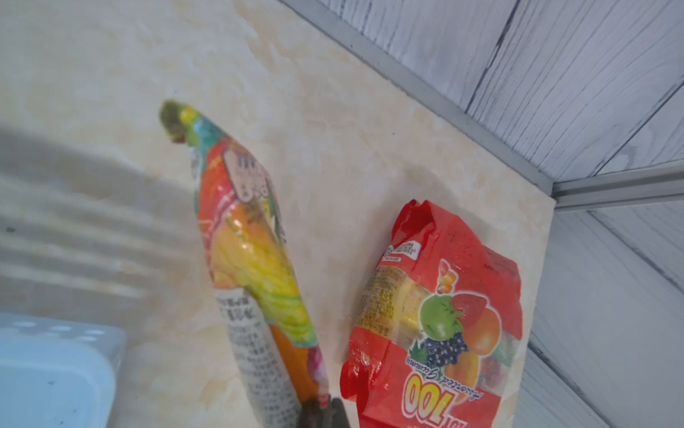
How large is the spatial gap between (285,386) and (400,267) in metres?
0.15

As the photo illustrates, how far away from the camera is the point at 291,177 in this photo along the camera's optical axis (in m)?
0.22

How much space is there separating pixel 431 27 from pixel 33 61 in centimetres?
26.2

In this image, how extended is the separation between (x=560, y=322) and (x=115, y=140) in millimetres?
502

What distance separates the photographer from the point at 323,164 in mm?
234

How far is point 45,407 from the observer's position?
0.14m

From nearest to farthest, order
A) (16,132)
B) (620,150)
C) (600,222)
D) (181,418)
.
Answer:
(16,132) → (181,418) → (620,150) → (600,222)

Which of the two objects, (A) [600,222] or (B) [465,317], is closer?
(B) [465,317]

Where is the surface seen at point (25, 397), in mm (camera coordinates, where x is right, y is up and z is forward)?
(-175, -93, 134)

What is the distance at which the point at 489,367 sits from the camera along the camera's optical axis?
0.23m

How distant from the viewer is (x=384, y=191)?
261 mm

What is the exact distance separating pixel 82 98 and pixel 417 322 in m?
0.25

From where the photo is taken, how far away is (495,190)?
33.8 cm

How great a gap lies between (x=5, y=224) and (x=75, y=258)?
3.5 centimetres

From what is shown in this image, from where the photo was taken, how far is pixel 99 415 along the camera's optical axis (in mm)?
93

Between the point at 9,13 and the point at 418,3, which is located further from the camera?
the point at 418,3

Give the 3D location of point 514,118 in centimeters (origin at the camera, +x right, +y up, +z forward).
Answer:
(16.9, 8.6, 30.4)

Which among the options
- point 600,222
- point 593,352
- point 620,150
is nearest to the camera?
point 620,150

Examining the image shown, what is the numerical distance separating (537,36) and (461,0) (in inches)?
2.52

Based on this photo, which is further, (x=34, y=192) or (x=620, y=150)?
(x=620, y=150)

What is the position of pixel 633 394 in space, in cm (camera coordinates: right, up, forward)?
(31.2, -18.0, 30.8)

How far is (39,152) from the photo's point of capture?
0.498 ft

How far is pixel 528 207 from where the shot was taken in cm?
36.7
